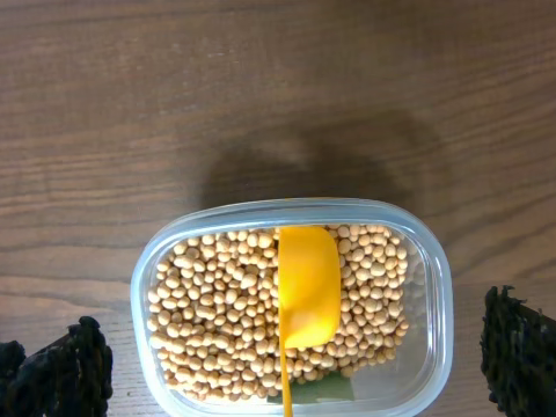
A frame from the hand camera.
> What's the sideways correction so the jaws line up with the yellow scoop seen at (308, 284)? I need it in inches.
For the yellow scoop seen at (308, 284): 0.5 inches to the right.
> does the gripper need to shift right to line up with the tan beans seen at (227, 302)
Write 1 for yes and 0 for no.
0
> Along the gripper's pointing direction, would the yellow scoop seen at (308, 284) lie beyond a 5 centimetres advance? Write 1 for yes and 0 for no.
1
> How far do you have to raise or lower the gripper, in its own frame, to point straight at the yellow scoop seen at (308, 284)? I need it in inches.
The up/down move of the end effector in its own frame that lines it up with the yellow scoop seen at (308, 284) is 1.8 inches down.
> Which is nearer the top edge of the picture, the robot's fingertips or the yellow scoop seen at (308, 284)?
The yellow scoop seen at (308, 284) is closer to the top edge than the robot's fingertips.
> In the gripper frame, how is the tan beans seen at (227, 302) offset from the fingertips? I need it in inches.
The hand-frame displacement from the fingertips to the tan beans seen at (227, 302) is 1.2 inches to the left, 2.3 inches down and 3.5 inches forward.
